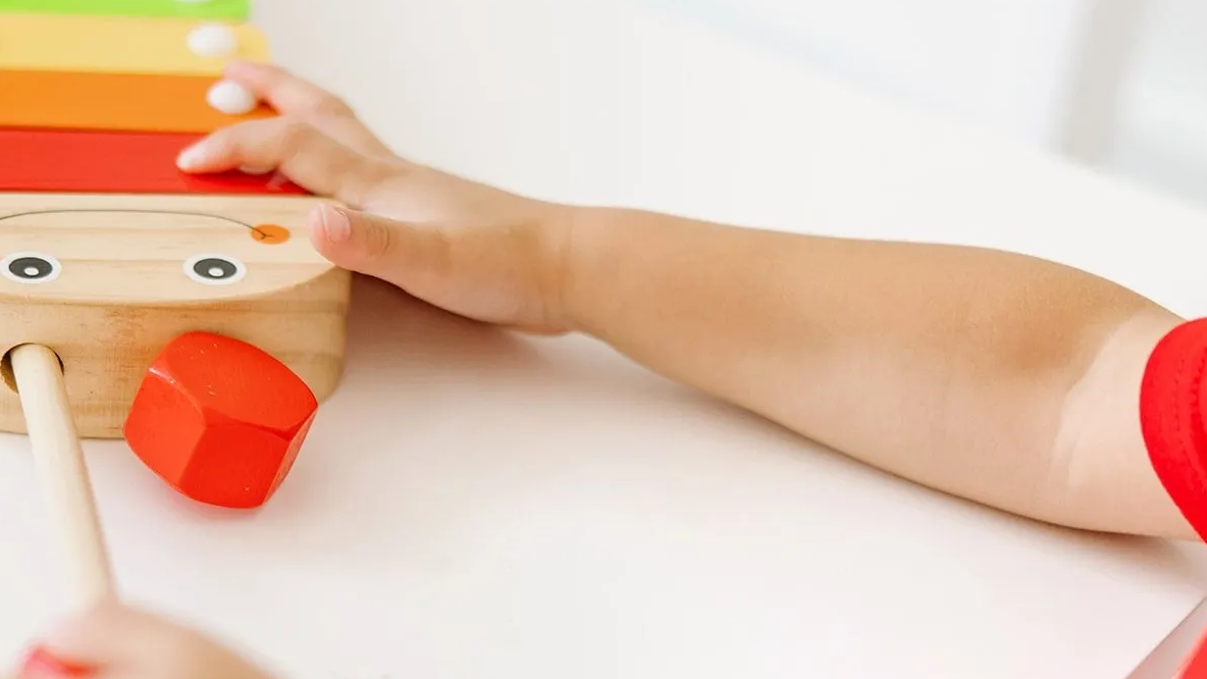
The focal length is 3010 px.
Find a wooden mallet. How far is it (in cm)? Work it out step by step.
Pixel: (62, 494)
Edge pixels: (43, 344), (85, 677)
Size in pixels = sqrt((85 - 43)**2 + (677 - 344)**2) = 336 px
True size ~ 8.5 cm
Distance = focal length * true size / size in pixels = 3010 * 8.5 / 336 = 76.1 cm
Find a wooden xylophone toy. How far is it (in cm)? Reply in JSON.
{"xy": [82, 137], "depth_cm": 88.3}
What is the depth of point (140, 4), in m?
0.94
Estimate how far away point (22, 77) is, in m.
0.90
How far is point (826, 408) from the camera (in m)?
0.86
